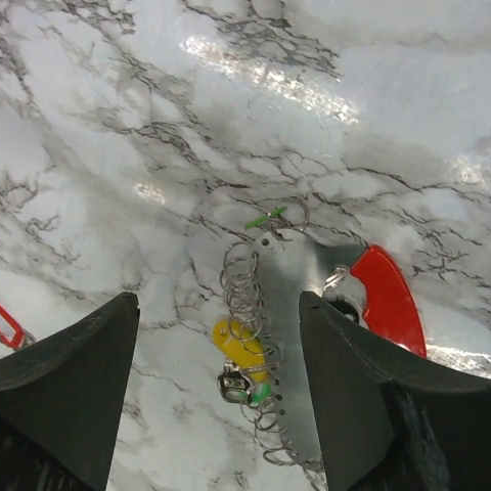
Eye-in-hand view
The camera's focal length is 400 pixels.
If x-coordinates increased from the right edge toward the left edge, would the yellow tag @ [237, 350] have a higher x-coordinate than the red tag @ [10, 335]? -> no
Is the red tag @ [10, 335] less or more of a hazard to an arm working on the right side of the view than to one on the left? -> less
